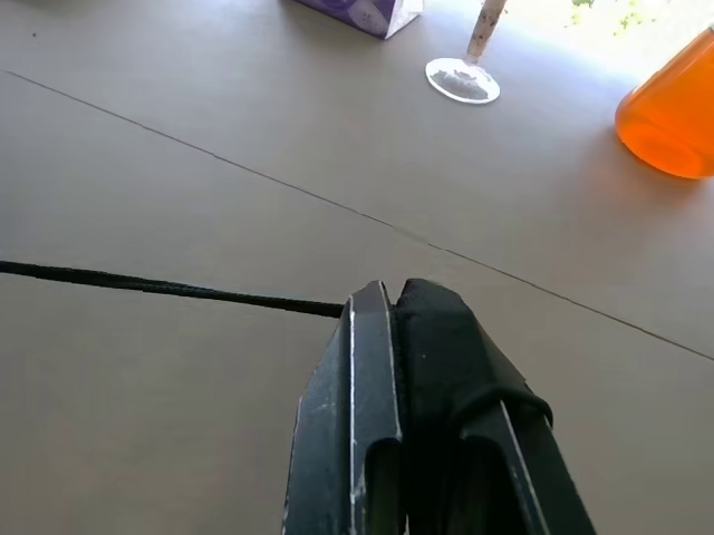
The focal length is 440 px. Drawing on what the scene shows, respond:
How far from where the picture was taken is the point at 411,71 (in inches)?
14.04

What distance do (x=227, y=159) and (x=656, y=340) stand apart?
25.8 centimetres

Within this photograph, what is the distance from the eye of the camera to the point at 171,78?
284 mm

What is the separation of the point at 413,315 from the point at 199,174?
199 millimetres

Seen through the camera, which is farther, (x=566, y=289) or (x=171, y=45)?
(x=171, y=45)

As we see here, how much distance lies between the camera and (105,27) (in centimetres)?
30.3

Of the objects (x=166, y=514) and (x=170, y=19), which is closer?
(x=166, y=514)

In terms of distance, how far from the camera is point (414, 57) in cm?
37.1

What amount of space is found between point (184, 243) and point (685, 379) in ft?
0.86

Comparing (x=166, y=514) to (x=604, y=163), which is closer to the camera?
(x=166, y=514)

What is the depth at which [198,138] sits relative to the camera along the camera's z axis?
0.26 metres

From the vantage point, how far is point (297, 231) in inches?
9.01

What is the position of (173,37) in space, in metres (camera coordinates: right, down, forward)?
(-0.128, -0.166, 0.314)

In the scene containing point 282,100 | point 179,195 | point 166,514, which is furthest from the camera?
point 282,100

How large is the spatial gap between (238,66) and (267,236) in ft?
0.52

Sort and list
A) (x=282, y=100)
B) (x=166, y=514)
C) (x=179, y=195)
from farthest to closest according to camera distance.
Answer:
(x=282, y=100), (x=179, y=195), (x=166, y=514)

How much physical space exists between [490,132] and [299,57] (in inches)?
6.10

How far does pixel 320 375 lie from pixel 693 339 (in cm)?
27.0

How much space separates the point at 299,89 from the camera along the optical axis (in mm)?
309

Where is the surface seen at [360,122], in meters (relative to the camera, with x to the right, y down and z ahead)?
(0.006, -0.100, 0.301)

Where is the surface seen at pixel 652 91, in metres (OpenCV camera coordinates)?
(0.228, -0.134, 0.333)

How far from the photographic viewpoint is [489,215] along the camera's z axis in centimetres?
27.3

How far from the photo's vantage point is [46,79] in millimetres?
256
